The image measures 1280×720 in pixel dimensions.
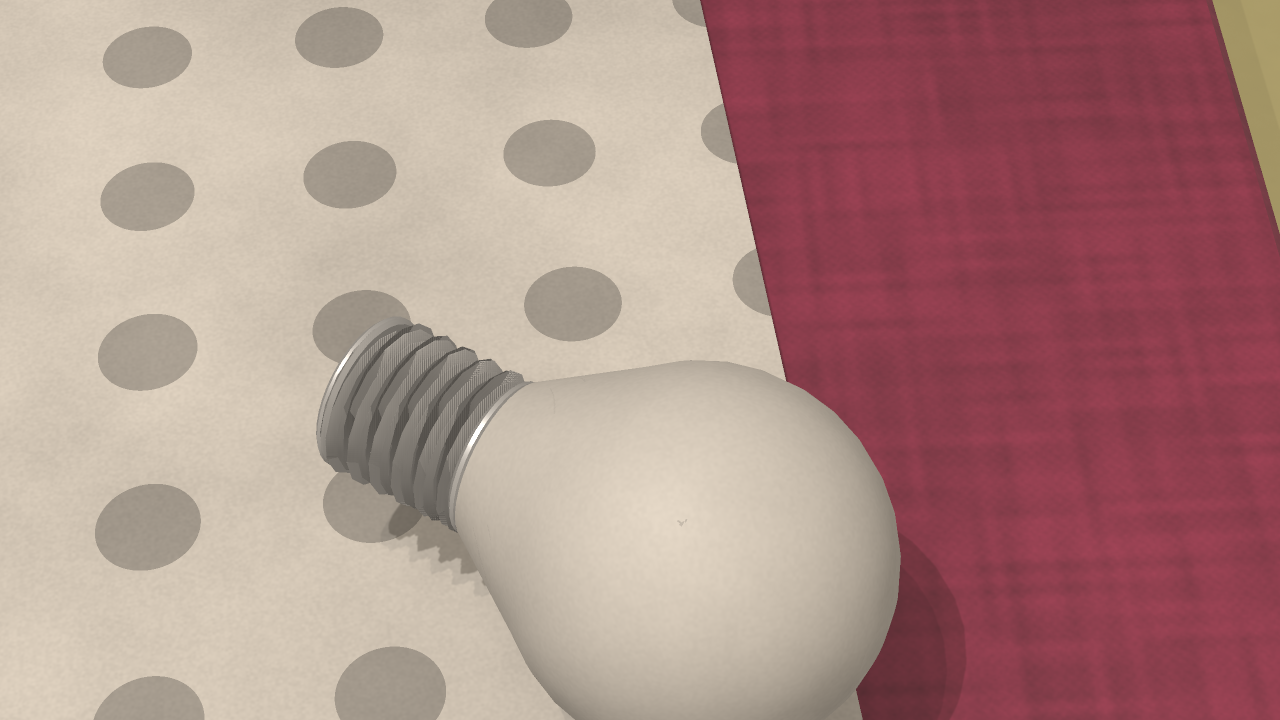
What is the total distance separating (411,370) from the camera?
0.334 meters

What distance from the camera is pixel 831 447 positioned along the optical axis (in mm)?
310

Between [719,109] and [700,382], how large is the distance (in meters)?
0.120

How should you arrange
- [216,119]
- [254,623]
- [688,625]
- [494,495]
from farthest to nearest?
[216,119] → [254,623] → [494,495] → [688,625]

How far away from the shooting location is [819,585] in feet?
0.986

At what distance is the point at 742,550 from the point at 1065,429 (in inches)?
3.90

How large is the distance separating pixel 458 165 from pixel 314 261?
33 millimetres

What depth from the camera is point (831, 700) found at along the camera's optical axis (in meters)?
0.311

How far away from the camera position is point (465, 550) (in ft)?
1.183

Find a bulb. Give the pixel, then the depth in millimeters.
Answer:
[637,522], 298 millimeters

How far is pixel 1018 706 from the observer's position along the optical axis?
1.128ft

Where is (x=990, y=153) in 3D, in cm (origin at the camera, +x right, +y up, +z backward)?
(6.4, 3.8, -41.6)

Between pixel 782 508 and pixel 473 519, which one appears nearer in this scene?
pixel 782 508

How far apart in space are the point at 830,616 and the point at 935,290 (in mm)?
108

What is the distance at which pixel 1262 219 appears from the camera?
1.330 ft

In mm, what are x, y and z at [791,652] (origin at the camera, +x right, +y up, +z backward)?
(20, -39, -301)

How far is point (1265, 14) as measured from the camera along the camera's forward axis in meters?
1.758

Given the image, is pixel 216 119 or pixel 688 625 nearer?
pixel 688 625
